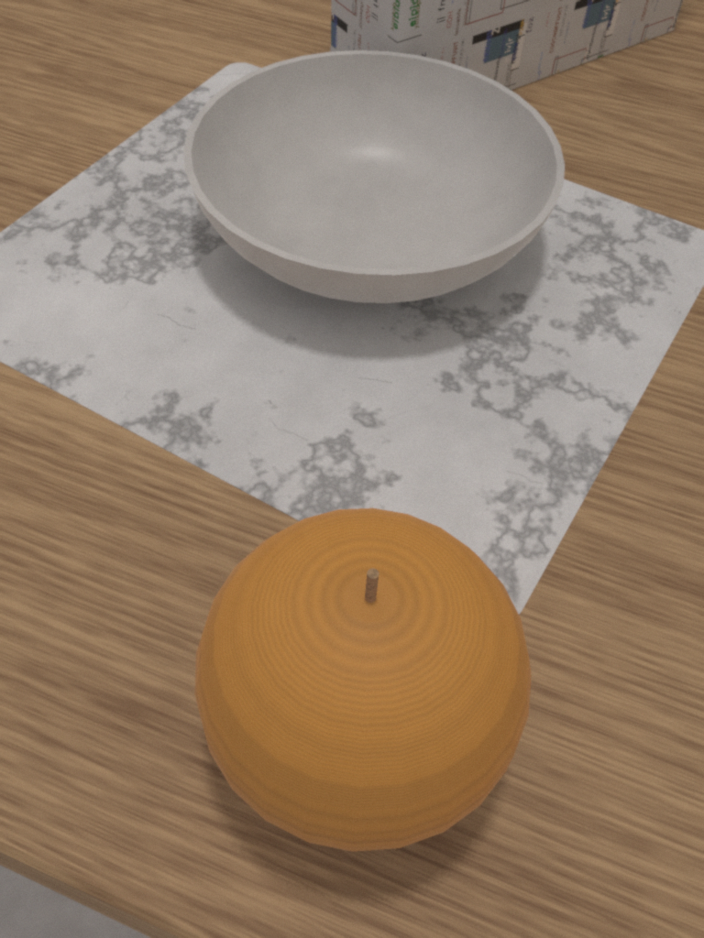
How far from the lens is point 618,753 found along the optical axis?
258 millimetres

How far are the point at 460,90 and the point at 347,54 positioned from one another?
52 mm

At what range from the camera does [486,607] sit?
207mm

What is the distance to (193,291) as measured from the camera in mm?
367

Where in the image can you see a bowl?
(373, 173)

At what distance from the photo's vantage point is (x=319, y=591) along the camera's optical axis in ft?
0.658

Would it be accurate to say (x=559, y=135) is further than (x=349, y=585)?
Yes

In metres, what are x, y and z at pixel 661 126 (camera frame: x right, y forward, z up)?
(0.152, 0.451, 0.168)

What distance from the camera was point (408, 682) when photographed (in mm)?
191

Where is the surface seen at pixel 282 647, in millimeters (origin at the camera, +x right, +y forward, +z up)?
(-15, 196, -38)

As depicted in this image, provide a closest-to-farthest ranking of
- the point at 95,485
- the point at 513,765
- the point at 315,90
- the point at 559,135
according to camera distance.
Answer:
the point at 513,765 → the point at 95,485 → the point at 315,90 → the point at 559,135

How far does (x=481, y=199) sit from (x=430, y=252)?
37 mm

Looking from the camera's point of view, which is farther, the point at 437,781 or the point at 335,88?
the point at 335,88

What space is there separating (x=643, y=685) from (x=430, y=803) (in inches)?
4.00

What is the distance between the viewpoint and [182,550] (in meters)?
0.294

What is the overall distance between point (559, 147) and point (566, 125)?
96 millimetres

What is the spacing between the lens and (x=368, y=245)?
1.251ft

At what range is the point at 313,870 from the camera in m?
0.236
